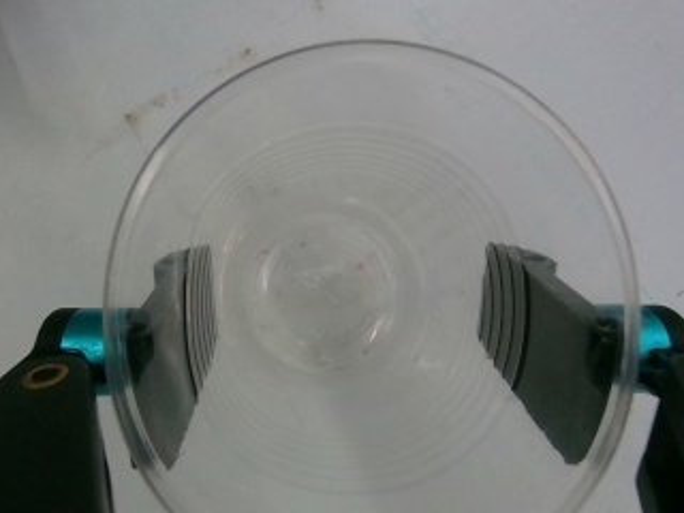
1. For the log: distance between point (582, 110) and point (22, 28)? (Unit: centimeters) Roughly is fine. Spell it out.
Twenty-nine centimetres.
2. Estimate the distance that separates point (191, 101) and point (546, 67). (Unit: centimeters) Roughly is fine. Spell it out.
Eighteen centimetres.
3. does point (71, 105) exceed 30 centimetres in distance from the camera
No.
